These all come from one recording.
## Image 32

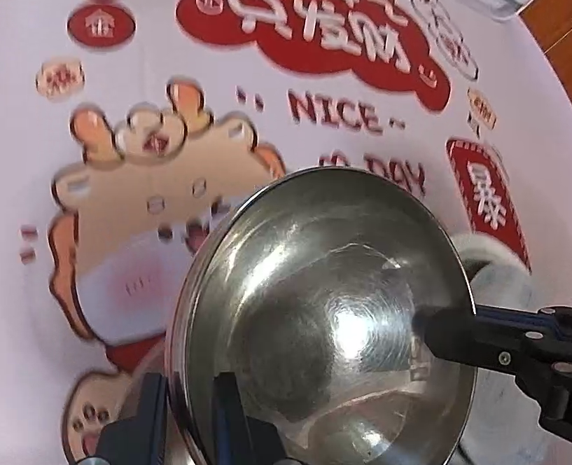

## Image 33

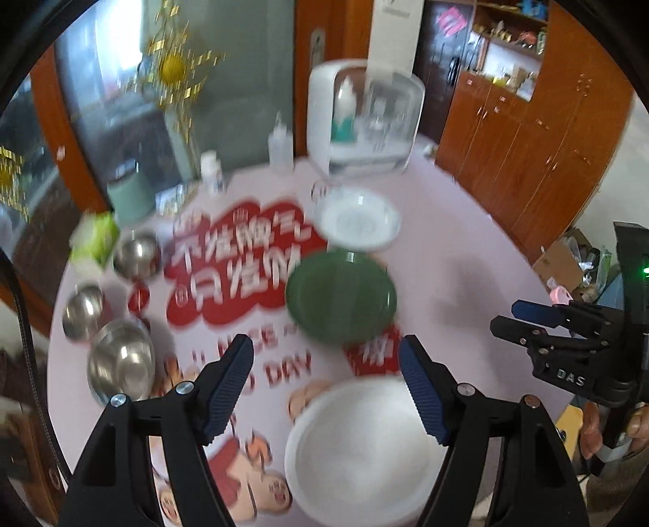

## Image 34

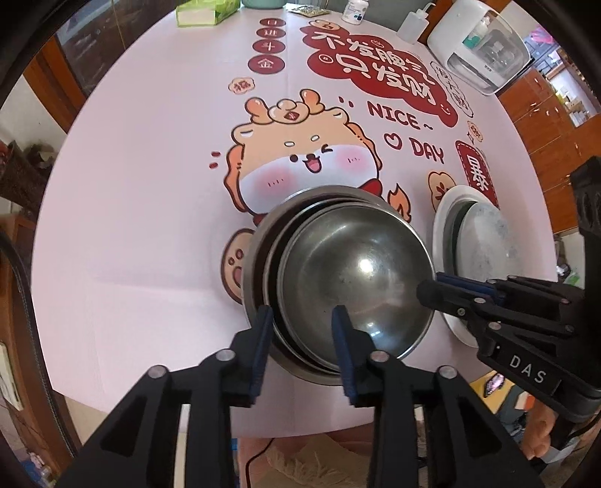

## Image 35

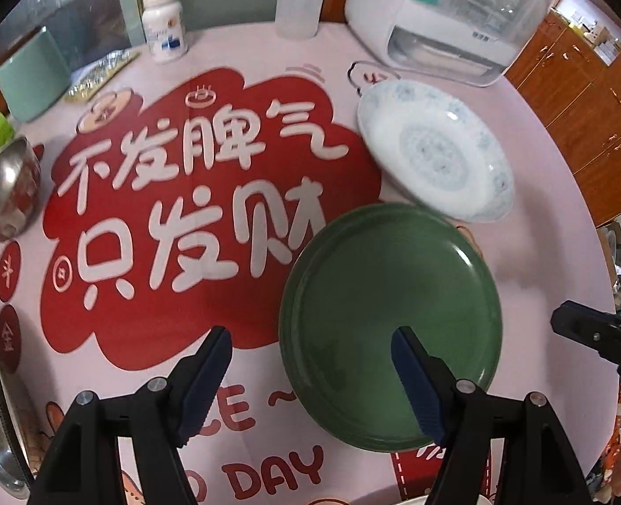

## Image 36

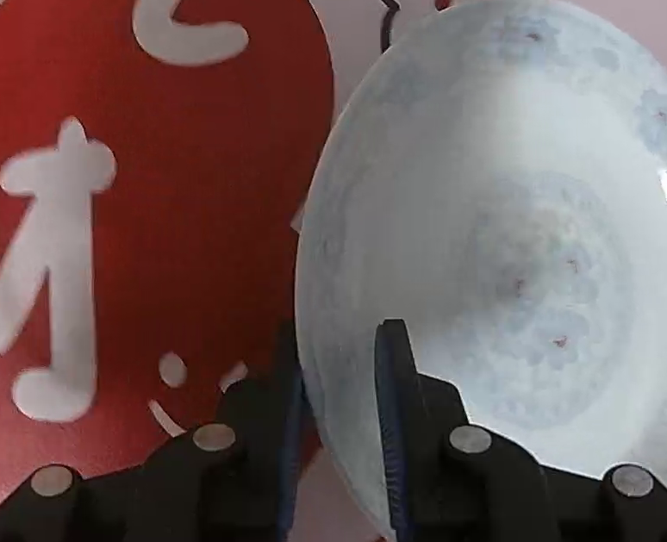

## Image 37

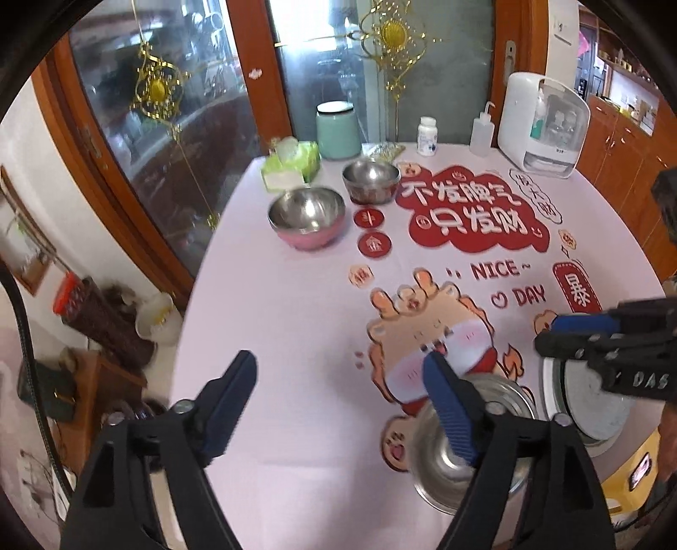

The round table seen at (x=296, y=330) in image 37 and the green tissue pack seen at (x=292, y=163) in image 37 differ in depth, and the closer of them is the round table.
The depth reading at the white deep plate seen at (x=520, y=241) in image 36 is 0.156 metres.
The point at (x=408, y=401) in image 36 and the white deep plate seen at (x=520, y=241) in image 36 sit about 0.084 metres from each other.
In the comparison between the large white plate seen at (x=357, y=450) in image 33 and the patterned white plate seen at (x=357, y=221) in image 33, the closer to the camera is the large white plate.
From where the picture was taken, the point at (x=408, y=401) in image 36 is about 0.092 metres away.
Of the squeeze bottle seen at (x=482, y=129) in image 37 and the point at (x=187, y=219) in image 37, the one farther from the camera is the point at (x=187, y=219) in image 37.
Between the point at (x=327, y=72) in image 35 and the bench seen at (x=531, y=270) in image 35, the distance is 0.324 metres.
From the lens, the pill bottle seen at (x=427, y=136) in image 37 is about 0.542 metres away.
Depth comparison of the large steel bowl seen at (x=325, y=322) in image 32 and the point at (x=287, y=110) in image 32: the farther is the point at (x=287, y=110) in image 32.
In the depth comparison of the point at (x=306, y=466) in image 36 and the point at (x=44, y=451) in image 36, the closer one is the point at (x=44, y=451) in image 36.
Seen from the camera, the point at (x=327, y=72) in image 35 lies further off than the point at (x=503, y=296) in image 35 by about 0.061 metres.
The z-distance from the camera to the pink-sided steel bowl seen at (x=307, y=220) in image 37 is 0.425 metres.
